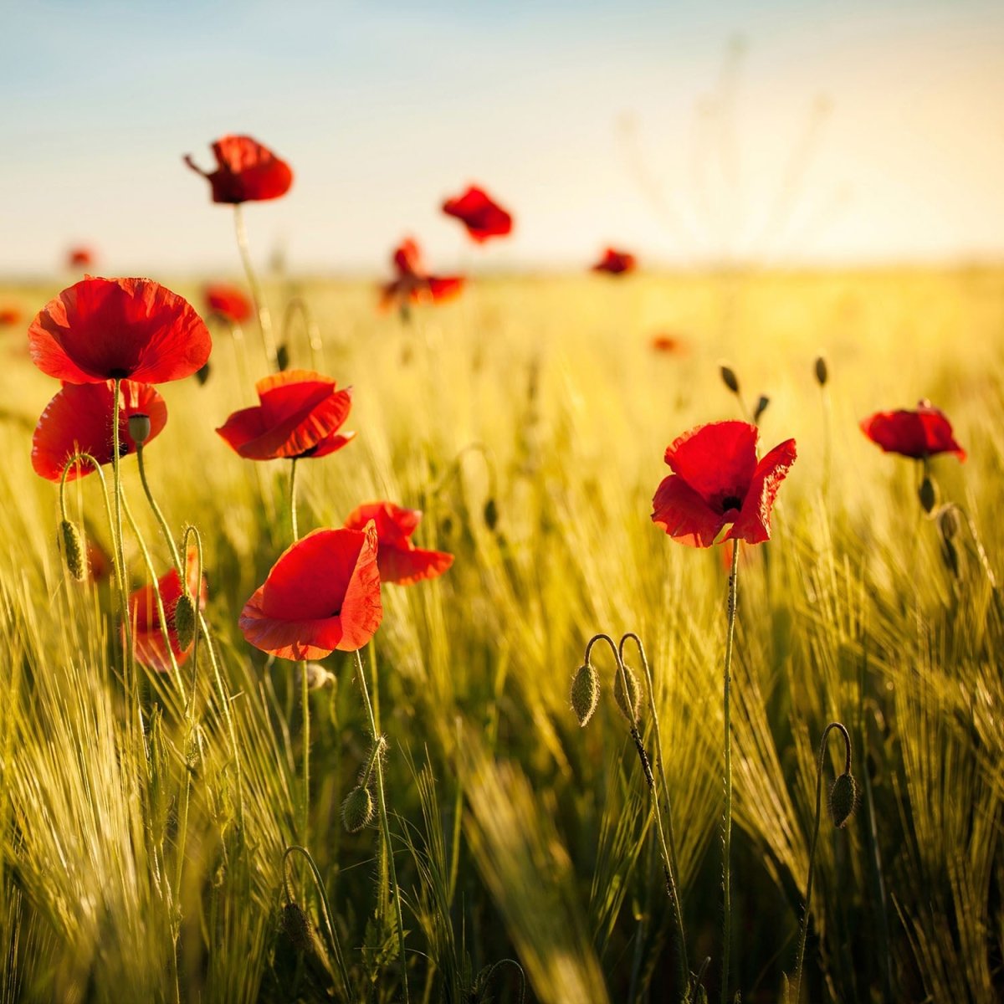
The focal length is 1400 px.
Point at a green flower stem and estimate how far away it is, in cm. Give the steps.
Pixel: (256, 289)
Edges: (234, 205), (276, 370)
Span in pixels = √((276 - 234)² + (370 - 205)²) = 170 px
True span ≈ 8.8 cm
Depth = focal length × true span / span in pixels = 1400 × 8.8 / 170 = 72.5 cm
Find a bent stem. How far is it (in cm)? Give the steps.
Pixel: (668, 806)
Edges: (632, 632), (687, 984)
Span in pixels = √((687 - 632)² + (984 - 632)²) = 356 px
True span ≈ 12.9 cm
Depth = focal length × true span / span in pixels = 1400 × 12.9 / 356 = 50.7 cm
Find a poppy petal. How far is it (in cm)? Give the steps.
Pixel: (763, 495)
Edges: (743, 539), (787, 440)
Span in pixels = √((787 - 743)² + (539 - 440)²) = 108 px
True span ≈ 3.9 cm
Depth = focal length × true span / span in pixels = 1400 × 3.9 / 108 = 50.6 cm
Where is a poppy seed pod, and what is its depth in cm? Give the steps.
Pixel: (72, 549)
Edges: (65, 519), (79, 581)
Span in pixels = √((79 - 65)² + (581 - 519)²) = 64 px
True span ≈ 2.4 cm
Depth = focal length × true span / span in pixels = 1400 × 2.4 / 64 = 52.5 cm
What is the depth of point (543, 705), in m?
0.76
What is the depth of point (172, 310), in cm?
53.5
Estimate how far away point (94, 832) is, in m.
0.50
